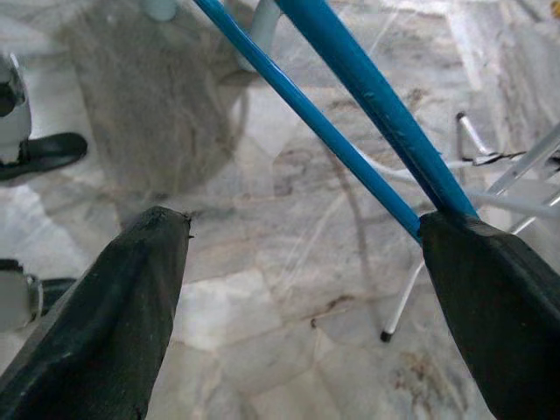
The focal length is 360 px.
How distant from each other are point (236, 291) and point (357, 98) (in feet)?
2.621

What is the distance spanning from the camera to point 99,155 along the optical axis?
2.578 feet

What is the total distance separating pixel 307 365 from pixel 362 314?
0.196 metres

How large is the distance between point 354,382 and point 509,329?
94.4 centimetres

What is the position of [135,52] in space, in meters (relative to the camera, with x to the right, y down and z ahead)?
(-0.351, -0.374, 0.857)

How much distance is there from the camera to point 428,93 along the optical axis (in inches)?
46.61

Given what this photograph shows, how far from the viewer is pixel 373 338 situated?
93.1 centimetres

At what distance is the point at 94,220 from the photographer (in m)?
0.756

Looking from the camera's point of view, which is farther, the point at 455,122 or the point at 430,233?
the point at 455,122

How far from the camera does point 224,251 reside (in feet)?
2.753

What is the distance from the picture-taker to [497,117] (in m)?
1.286

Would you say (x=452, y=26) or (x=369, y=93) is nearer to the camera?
(x=369, y=93)

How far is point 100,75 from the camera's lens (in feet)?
2.688

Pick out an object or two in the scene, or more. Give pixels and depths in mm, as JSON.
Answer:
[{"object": "bars", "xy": [367, 88], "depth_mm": 71}]

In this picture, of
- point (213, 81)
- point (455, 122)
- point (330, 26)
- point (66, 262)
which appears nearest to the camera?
point (330, 26)

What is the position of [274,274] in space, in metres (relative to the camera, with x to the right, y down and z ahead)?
(-0.012, 0.167, 0.872)

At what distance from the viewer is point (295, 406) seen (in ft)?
2.750

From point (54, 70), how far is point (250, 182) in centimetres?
50.7
